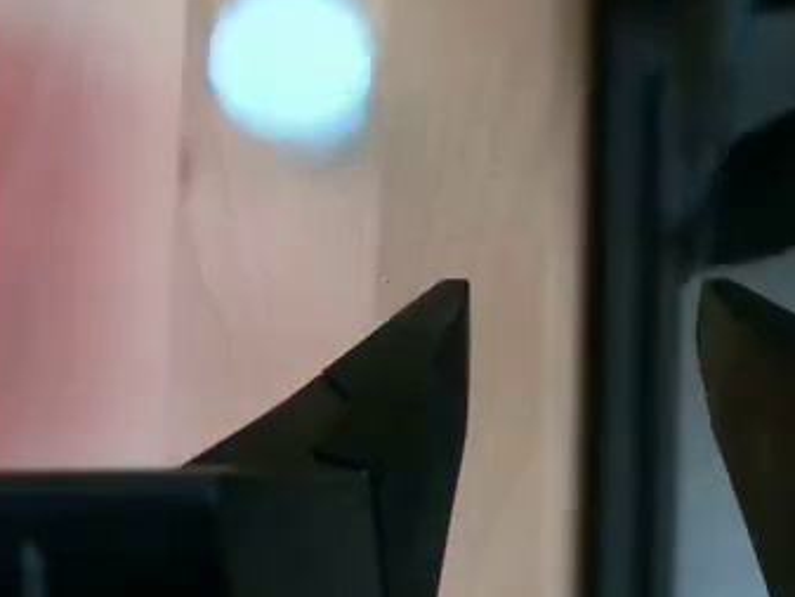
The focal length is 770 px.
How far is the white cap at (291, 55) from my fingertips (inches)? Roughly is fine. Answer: Estimated at 4 inches.
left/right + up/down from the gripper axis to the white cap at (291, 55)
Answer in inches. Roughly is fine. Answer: Move 2 inches left and 1 inch up.
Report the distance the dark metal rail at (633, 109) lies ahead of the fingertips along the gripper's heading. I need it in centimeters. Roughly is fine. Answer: 9 centimeters along the approach axis.
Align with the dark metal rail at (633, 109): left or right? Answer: For the dark metal rail at (633, 109), it's right.
